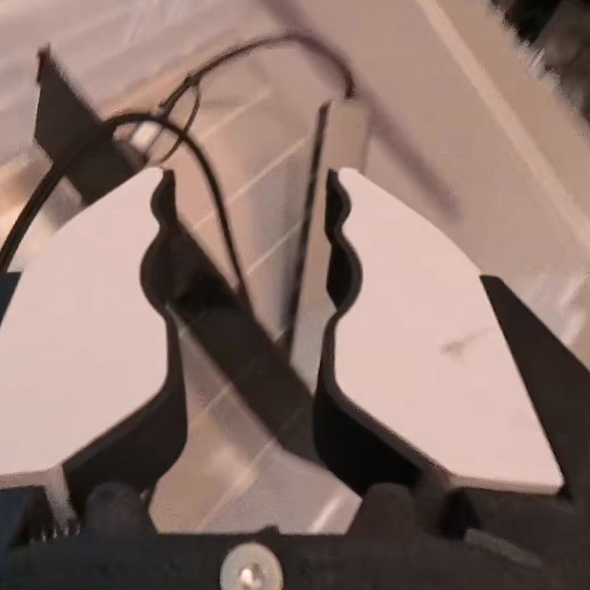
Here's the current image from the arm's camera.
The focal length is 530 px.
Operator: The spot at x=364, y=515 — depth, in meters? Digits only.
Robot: 0.064
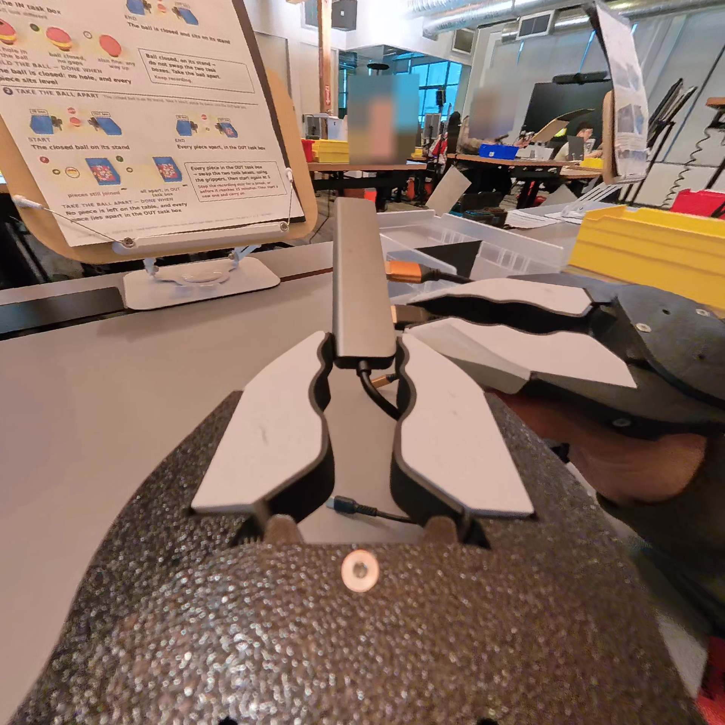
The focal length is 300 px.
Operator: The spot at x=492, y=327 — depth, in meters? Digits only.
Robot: 0.135
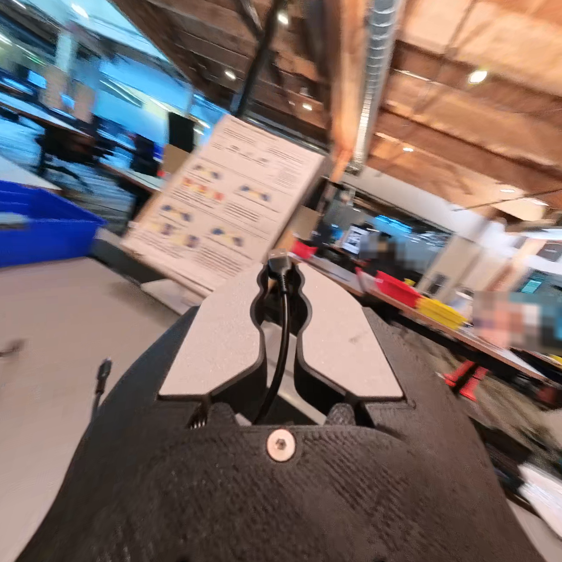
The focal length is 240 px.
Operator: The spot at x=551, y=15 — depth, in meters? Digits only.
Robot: 2.085
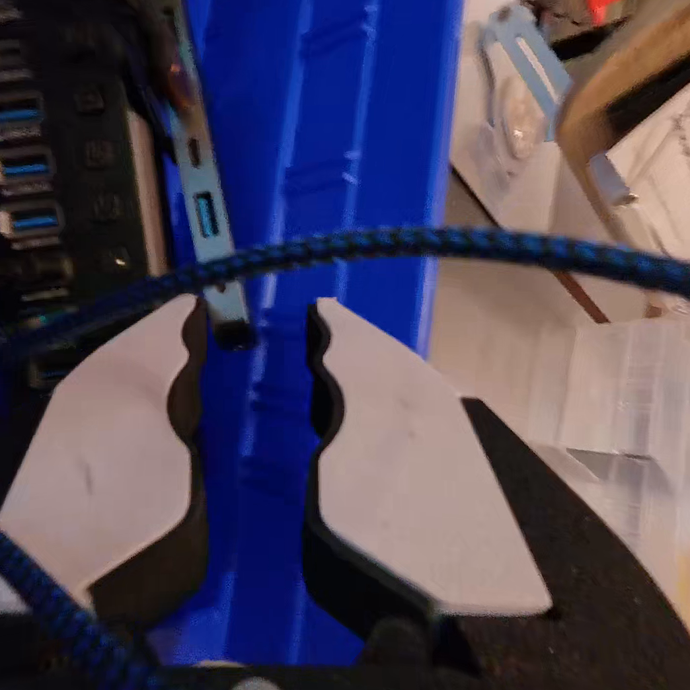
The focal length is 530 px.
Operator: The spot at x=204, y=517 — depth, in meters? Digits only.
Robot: 0.072
